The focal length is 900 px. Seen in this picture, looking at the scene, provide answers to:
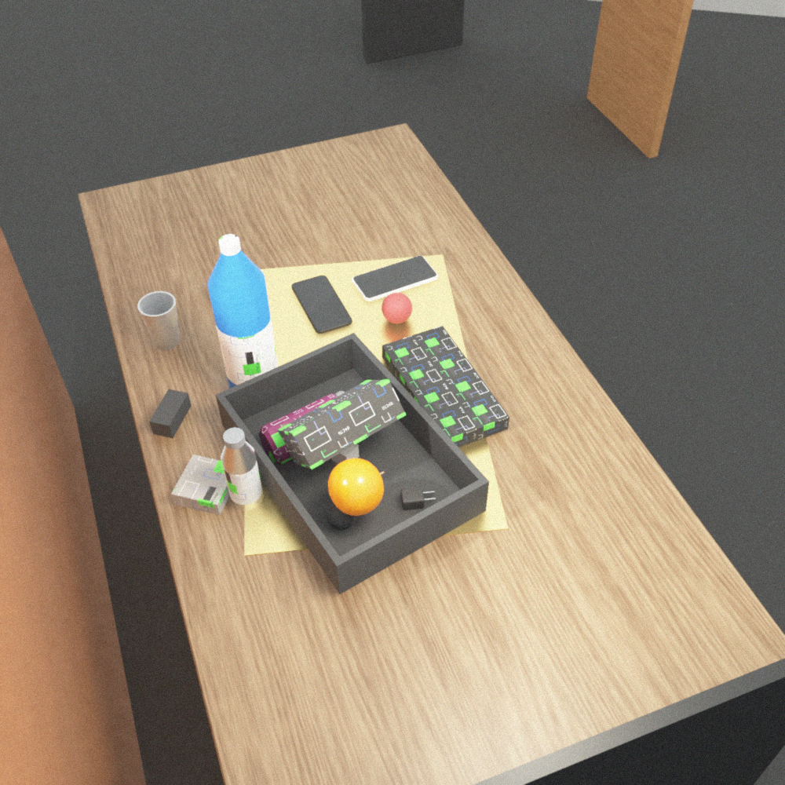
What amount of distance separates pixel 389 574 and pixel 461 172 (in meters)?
2.083

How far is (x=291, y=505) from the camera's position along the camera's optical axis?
131.2 cm

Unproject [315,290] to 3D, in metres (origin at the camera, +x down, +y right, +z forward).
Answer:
(-0.193, -0.147, 1.718)

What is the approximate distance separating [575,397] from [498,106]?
215.5 centimetres

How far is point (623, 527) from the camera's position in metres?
1.361

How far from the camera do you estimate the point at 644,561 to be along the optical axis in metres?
1.320

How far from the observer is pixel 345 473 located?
1.282 m

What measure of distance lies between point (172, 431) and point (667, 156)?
91.13 inches

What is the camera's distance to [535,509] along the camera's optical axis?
1384mm

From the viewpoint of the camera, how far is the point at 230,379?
4.969 feet

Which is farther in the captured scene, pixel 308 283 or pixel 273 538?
pixel 308 283

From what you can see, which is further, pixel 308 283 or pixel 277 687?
pixel 308 283

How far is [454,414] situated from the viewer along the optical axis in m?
1.471

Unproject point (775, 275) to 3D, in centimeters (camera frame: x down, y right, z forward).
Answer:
(-35.4, 115.3, 272.5)

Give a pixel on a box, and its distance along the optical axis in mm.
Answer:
(202,486), 1387 mm

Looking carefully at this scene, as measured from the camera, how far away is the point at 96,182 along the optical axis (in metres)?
3.094

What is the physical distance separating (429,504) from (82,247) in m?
1.900

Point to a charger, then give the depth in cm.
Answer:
(414, 498), 136.7 cm

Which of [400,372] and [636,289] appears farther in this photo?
[636,289]
